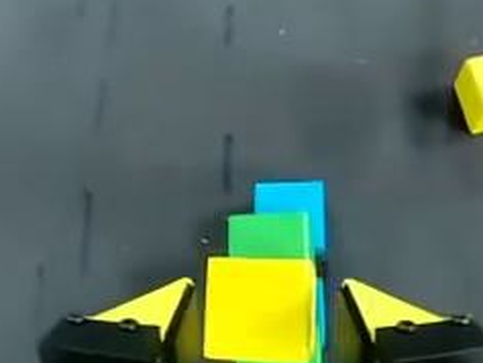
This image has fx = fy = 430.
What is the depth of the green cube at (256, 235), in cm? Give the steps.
Real span ≈ 2.9 cm
Edge pixels: (229, 235), (308, 235)
Span in pixels = 308 - 229 = 79 px
Distance from the camera = focal length * real span / span in pixels = 430 * 2.9 / 79 = 15.8 cm
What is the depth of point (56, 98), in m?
0.266
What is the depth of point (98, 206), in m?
0.230
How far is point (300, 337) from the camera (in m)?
0.110
